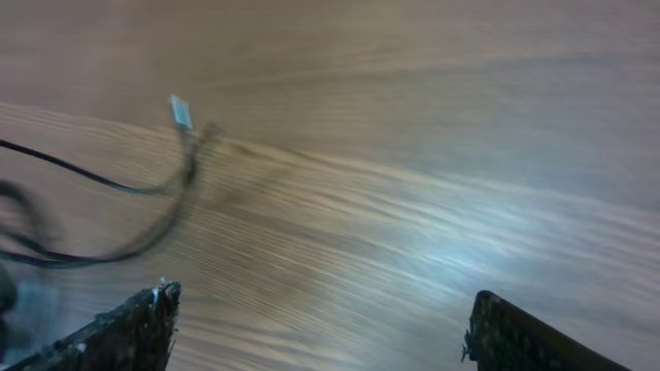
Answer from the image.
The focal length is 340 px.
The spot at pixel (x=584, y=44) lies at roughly 27 centimeters from the camera.
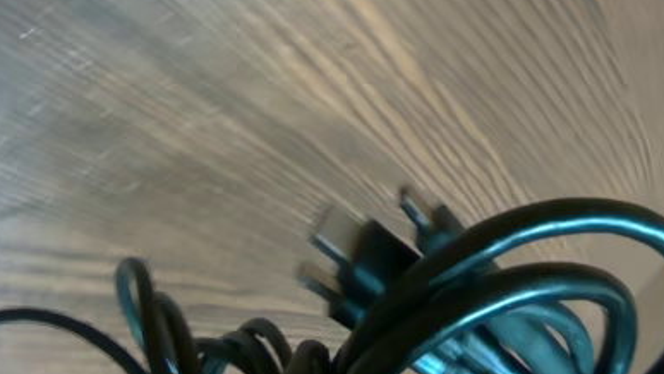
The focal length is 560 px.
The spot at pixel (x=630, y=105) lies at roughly 48 centimeters from the camera.
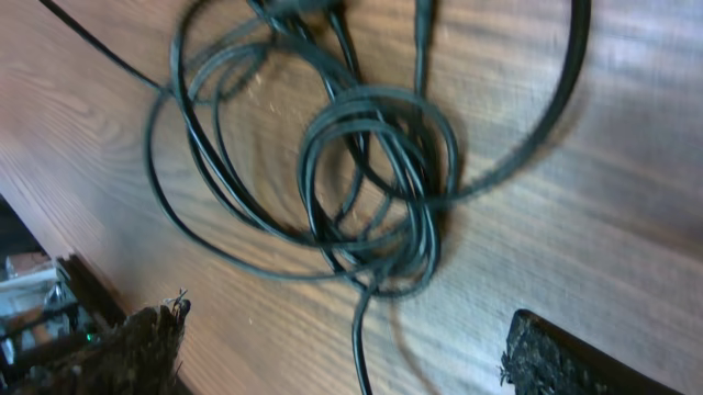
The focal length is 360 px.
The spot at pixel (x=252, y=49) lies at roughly 20 centimeters from the camera.
